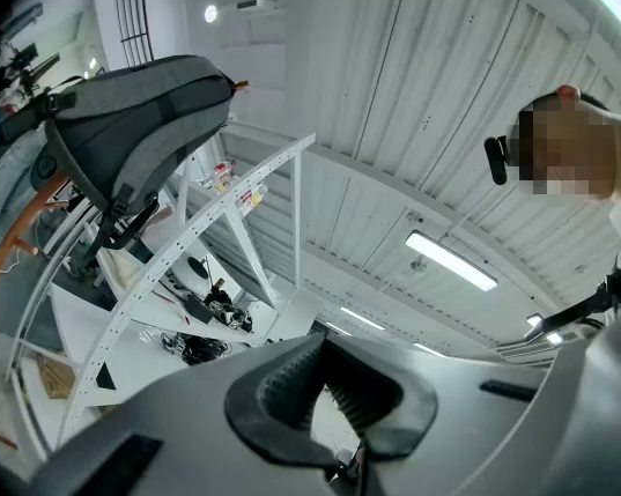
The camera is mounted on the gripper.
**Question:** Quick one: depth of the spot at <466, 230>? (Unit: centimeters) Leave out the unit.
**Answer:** 149.9

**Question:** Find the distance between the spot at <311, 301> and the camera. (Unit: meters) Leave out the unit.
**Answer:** 5.202

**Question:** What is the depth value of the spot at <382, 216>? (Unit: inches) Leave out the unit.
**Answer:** 86.5

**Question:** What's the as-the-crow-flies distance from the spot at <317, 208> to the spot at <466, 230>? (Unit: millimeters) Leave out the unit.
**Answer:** 2064

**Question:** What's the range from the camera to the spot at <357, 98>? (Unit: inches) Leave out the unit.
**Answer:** 51.2

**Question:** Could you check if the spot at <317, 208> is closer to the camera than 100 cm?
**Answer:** no

